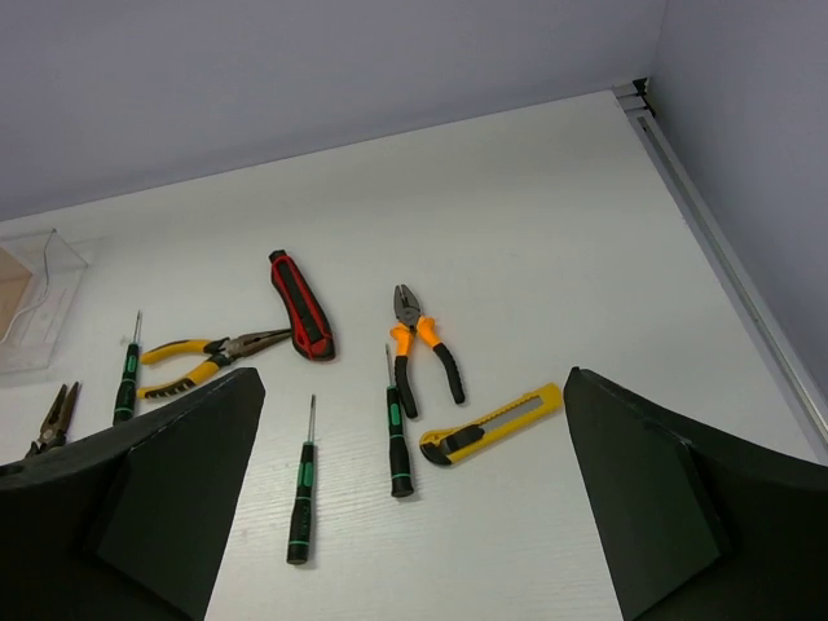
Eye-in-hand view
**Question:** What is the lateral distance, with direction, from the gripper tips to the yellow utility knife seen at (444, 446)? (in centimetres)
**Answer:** 2.8 cm to the right.

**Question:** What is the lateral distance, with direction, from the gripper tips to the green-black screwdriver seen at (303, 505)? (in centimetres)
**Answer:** 8.6 cm to the left.

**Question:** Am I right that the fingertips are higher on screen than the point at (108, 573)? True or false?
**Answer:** True.

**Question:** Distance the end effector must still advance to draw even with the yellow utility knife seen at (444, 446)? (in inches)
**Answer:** 4.2 in.

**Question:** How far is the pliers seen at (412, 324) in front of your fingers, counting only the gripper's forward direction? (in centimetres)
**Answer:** 22.7 cm.

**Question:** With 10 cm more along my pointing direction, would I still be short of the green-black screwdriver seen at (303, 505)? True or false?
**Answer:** False.

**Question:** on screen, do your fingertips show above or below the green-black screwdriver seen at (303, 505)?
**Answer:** Above.

